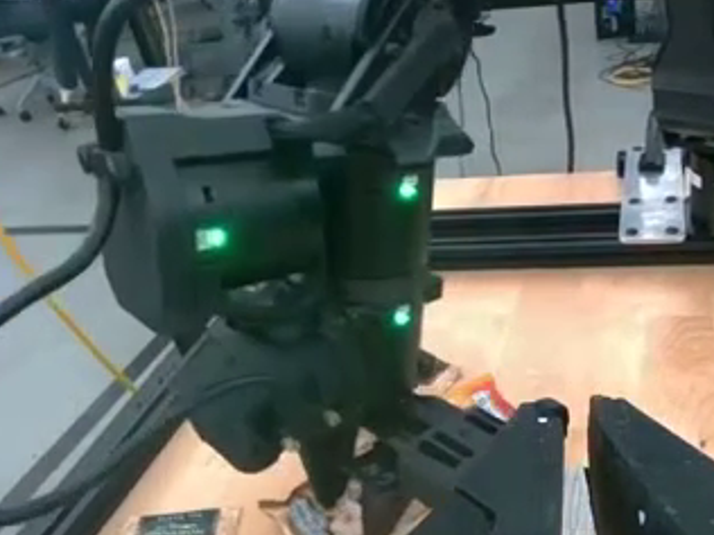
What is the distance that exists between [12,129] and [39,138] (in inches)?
17.02

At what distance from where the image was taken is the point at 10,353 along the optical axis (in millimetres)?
2553

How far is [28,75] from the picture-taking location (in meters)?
5.692

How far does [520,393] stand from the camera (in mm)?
455

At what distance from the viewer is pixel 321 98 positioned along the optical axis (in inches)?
11.21

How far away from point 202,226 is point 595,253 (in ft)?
1.241

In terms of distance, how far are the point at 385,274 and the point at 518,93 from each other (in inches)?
127.51

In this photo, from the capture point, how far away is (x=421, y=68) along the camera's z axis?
0.274 m

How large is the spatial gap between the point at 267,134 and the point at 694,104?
1.099 ft

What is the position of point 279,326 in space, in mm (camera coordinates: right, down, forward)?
(-28, 23, 292)

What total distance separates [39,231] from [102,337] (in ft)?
3.591

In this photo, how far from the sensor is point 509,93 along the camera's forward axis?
11.098ft

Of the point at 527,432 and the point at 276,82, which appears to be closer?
the point at 527,432

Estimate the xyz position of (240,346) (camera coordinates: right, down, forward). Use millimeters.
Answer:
(-42, 30, 290)

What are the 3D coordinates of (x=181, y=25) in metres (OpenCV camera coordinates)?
(-1.026, -1.467, 4.751)

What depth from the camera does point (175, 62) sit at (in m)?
4.713

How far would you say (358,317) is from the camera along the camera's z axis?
1.014 ft

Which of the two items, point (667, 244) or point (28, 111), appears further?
point (28, 111)

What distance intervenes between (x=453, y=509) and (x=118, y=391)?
2.255 meters

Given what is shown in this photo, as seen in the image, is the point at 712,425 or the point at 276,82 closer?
the point at 276,82

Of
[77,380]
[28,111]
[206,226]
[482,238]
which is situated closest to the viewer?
[206,226]

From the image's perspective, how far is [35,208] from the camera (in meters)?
3.603

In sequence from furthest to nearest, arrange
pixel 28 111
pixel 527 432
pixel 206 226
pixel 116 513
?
1. pixel 28 111
2. pixel 116 513
3. pixel 206 226
4. pixel 527 432
